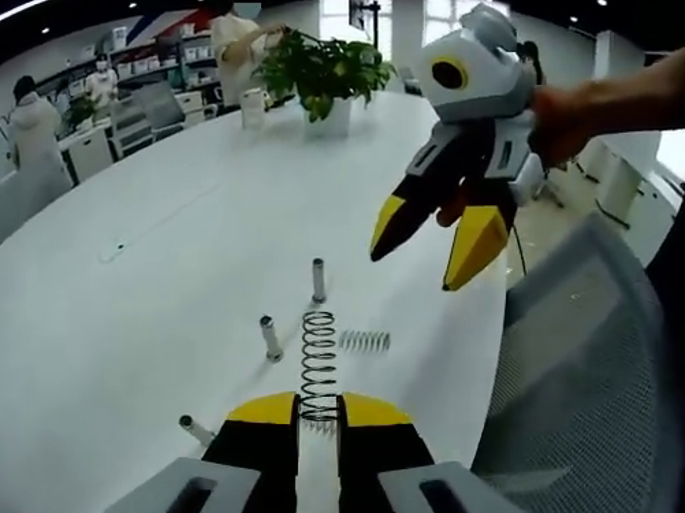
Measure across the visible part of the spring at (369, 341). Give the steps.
Physical size ≈ 5.2 cm
Edge pixels: (341, 340), (390, 342)
Size in pixels = √((390 - 341)² + (342 - 340)²) = 49 px
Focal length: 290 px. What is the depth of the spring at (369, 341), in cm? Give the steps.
Depth = focal length × physical size / size in pixels = 290 × 5.2 / 49 = 30.8 cm
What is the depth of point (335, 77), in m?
0.66
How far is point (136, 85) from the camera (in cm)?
353.9
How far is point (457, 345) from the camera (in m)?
0.28
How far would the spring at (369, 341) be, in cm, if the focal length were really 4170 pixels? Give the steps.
Depth = focal length × physical size / size in pixels = 4170 × 5.2 / 49 = 442.5 cm
